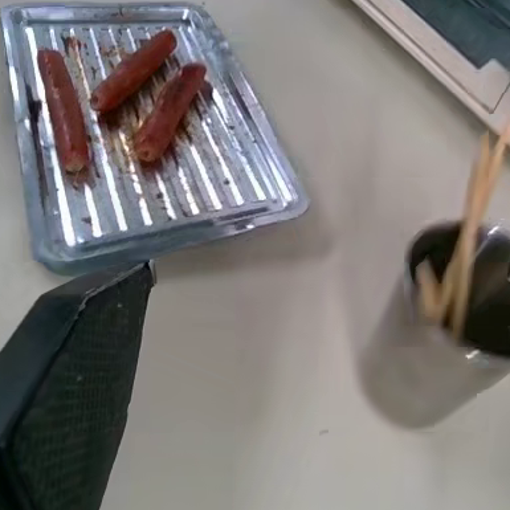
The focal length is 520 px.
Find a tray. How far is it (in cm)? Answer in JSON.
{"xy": [227, 182], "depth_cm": 31.0}
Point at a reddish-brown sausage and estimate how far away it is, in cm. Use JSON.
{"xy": [155, 134], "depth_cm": 30.0}
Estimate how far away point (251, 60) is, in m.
0.40
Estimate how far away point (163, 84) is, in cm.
35.5
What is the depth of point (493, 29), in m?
0.39
